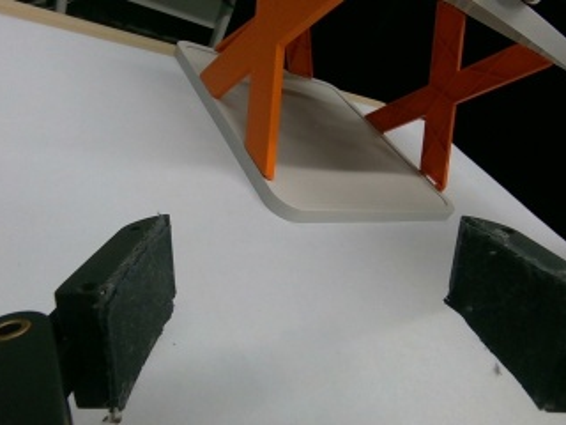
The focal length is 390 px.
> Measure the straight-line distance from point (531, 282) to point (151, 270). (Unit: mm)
79
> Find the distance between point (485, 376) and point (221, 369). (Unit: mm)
176
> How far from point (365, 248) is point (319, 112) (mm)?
211
